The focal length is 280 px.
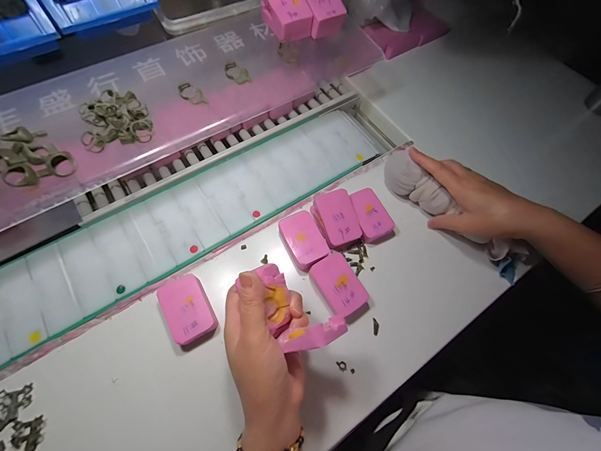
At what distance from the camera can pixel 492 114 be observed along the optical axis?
83.7 cm

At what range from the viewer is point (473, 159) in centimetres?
100.9

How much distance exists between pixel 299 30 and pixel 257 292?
37.4 centimetres

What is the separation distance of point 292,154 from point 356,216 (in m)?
0.144

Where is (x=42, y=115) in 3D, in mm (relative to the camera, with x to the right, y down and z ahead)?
(-302, -129, 323)

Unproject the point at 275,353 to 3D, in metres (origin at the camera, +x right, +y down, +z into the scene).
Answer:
(-0.021, 0.108, 0.233)

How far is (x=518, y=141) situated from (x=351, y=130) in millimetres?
669

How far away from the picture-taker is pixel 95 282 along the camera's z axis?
339 millimetres

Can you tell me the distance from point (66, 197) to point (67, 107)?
0.125 meters

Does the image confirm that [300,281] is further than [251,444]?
Yes

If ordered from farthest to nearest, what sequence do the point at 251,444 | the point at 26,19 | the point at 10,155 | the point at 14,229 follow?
the point at 14,229 > the point at 26,19 > the point at 10,155 > the point at 251,444

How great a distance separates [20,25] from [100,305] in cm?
33.6

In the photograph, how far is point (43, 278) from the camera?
13.33 inches

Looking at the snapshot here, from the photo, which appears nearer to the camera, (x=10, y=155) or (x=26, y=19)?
(x=10, y=155)

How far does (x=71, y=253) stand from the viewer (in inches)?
13.90

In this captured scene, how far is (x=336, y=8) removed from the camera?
390 millimetres

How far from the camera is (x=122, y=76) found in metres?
0.356

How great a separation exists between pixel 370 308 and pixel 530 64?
2.458 ft

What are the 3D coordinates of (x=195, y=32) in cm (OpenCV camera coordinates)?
(-15.2, -28.0, 40.1)

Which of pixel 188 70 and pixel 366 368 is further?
pixel 188 70

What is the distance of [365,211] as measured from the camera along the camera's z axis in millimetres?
384

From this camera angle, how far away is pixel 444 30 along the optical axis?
592mm

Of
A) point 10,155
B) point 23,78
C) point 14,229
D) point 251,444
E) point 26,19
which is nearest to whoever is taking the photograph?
point 251,444
